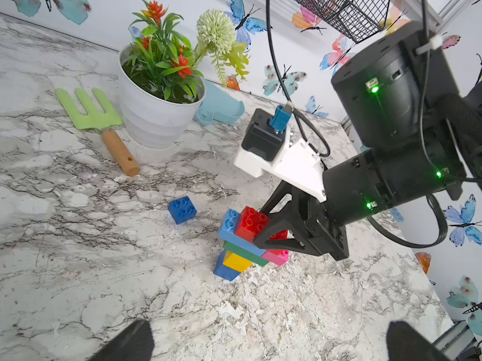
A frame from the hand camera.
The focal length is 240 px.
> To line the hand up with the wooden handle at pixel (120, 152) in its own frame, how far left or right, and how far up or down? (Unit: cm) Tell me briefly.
Move 22.5 cm to the left and 3.0 cm down.
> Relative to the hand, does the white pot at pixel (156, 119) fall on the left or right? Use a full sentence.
Aligning the TCP with the white pot at pixel (156, 119) requires a shift to the left.
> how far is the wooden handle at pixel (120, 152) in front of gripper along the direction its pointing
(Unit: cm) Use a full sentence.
The axial distance from the jaws to the wooden handle at pixel (120, 152) is 29.7 cm.
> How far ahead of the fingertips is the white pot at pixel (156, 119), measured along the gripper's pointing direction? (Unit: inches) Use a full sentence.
Counting only the direction the gripper points, the white pot at pixel (156, 119) is ahead of the jaw tips by 12.5 in.
